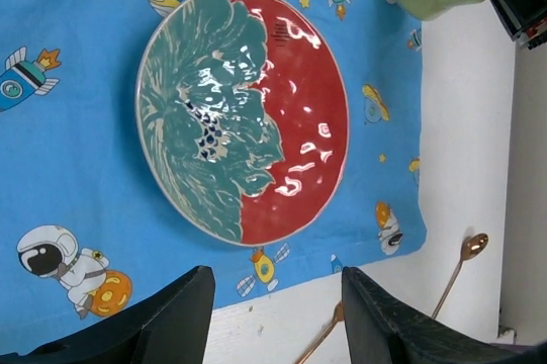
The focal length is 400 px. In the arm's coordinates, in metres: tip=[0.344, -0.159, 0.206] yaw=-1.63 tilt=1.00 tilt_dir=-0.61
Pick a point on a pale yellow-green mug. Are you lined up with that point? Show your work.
Pale yellow-green mug: at (424, 0)
Where the gripper would land, going straight down: (124, 235)
Offset right in the image ≈ 0.297 m
Offset up in the image ≈ 0.234 m
Image right, in the arm's axes = (cos(yaw), sin(yaw)) = (cos(-1.63), sin(-1.63)) = (-0.059, -0.998)
Image up, in the arm's axes = (-sin(yaw), cos(yaw)) = (0.998, -0.059)
Move = offset right · image right + offset up · image up = 0.297 · (-0.059, -0.998) + 0.234 · (0.998, -0.059) = (0.216, -0.310) m
New position = tip + move = (0.344, -0.159) + (0.216, -0.310) = (0.560, -0.469) m
Distance to move = √(0.216² + (-0.310)²) = 0.378 m
Lined up (within 0.02 m)? 0.378 ≥ 0.02, so no
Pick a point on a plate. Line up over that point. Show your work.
Plate: at (242, 113)
Where the gripper would land, going straight down: (124, 235)
Offset right in the image ≈ 0.099 m
Offset up in the image ≈ 0.100 m
Image right, in the arm's axes = (cos(yaw), sin(yaw)) = (cos(-1.63), sin(-1.63)) = (-0.059, -0.998)
Image up, in the arm's axes = (-sin(yaw), cos(yaw)) = (0.998, -0.059)
Move = offset right · image right + offset up · image up = 0.099 · (-0.059, -0.998) + 0.100 · (0.998, -0.059) = (0.094, -0.105) m
New position = tip + move = (0.344, -0.159) + (0.094, -0.105) = (0.438, -0.264) m
Distance to move = √(0.094² + (-0.105)²) = 0.141 m
Lined up before moving (within 0.02 m)? 0.141 ≥ 0.02, so no
